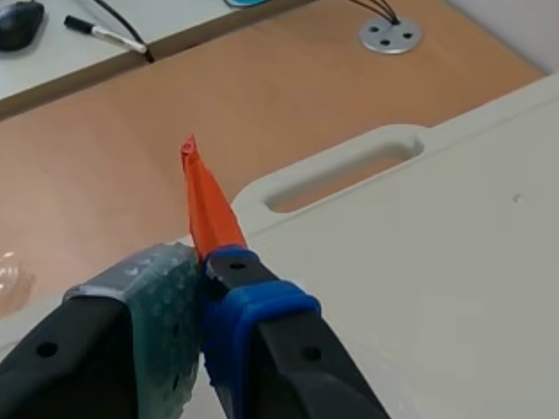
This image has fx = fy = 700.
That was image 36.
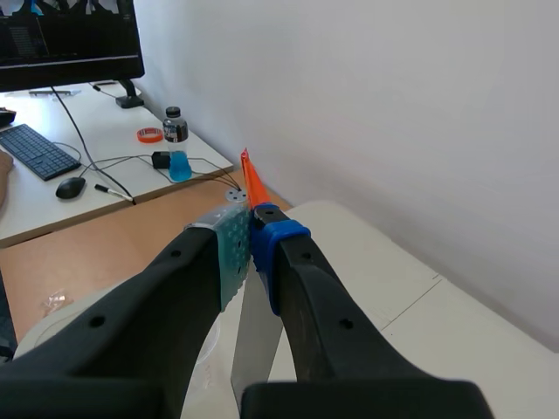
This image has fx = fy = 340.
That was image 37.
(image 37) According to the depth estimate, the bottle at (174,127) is 96.1 cm from the camera.
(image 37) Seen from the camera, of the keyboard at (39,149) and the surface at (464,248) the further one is the keyboard at (39,149).
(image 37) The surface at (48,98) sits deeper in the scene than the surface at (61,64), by 36.0 cm.
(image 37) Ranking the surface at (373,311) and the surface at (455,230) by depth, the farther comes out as the surface at (455,230).
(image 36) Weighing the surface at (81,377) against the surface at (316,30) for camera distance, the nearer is the surface at (81,377).
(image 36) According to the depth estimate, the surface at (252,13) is 91.8 cm from the camera.
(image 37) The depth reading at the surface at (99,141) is 123.3 cm.
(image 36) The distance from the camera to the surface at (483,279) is 35.8 cm.
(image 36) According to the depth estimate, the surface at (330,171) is 42.4 cm from the camera.
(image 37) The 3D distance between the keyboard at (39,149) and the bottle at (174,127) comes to 54.8 cm.
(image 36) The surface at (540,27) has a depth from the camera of 79.2 cm.
